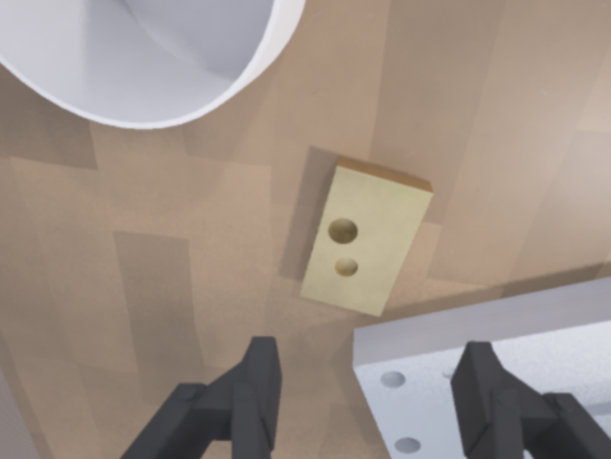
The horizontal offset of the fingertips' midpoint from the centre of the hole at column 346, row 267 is 4.8 centimeters.
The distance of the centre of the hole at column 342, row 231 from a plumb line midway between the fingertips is 2.5 centimeters.
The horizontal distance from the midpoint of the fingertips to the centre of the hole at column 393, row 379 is 12.7 centimeters.
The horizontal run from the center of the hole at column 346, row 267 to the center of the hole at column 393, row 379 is 8.5 centimeters.
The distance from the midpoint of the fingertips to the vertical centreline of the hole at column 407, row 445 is 20.1 centimeters.
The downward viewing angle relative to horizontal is 61 deg.
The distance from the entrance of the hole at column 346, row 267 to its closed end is 0.7 centimeters.
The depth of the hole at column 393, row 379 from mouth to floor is 0.8 centimeters.
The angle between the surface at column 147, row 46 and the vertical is 7 deg.
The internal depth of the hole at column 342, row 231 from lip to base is 1.4 centimeters.
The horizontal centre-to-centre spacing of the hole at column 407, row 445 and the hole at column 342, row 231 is 18.4 centimeters.
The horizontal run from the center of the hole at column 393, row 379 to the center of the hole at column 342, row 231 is 11.0 centimeters.
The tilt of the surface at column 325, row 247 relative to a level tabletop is 0 deg.
